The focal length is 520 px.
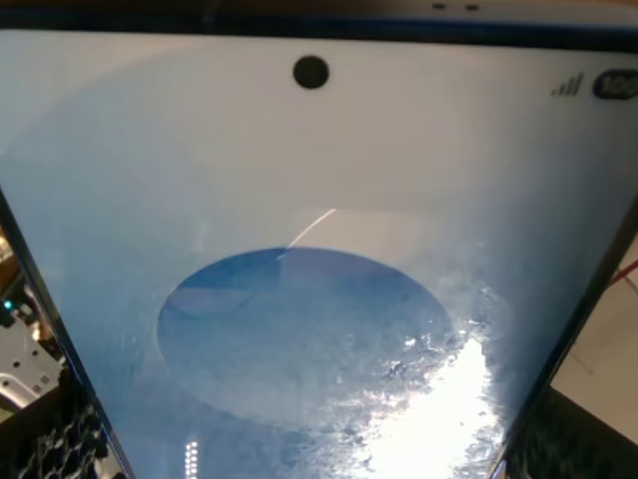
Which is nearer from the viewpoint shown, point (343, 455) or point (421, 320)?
point (421, 320)

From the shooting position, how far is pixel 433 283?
71 mm

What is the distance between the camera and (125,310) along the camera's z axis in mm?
76

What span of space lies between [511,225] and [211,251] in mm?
38

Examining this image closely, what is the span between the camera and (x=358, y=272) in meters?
0.07

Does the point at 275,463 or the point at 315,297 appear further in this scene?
the point at 275,463

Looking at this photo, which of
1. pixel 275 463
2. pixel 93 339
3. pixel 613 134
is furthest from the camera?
pixel 275 463

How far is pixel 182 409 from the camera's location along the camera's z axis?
0.296 ft

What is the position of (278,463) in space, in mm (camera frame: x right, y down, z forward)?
(-8, 43, 100)

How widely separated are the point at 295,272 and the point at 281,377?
0.02 m

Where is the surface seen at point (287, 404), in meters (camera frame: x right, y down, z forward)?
(-0.005, 0.028, 0.089)

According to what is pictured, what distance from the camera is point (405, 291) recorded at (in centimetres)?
7.2

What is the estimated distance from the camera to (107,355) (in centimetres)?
8.2

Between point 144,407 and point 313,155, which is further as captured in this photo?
point 144,407

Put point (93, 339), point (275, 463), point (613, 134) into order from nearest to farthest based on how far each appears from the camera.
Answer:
point (613, 134), point (93, 339), point (275, 463)

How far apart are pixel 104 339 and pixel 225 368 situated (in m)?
0.02

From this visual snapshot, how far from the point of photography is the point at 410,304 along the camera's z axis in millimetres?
73

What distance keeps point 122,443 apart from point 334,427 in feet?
0.13

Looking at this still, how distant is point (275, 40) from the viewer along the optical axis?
0.05 m

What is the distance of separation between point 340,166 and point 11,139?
3.9 cm

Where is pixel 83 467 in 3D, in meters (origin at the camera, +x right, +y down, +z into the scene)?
(-0.041, 0.040, 0.090)

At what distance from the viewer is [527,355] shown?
0.08 metres

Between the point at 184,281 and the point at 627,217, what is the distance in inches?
2.27
